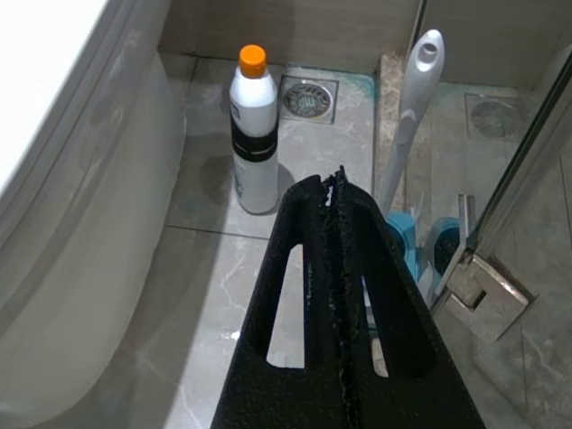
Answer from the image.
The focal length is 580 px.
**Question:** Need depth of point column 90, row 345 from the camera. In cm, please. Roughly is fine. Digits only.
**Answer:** 72

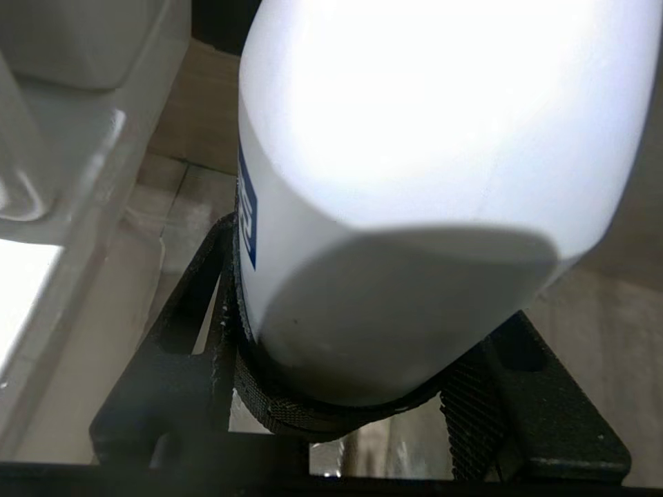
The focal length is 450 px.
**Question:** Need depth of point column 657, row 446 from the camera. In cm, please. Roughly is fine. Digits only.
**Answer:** 67

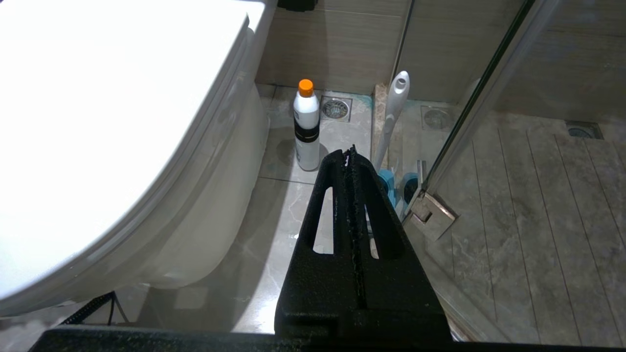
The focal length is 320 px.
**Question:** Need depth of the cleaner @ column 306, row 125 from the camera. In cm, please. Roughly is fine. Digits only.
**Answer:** 74

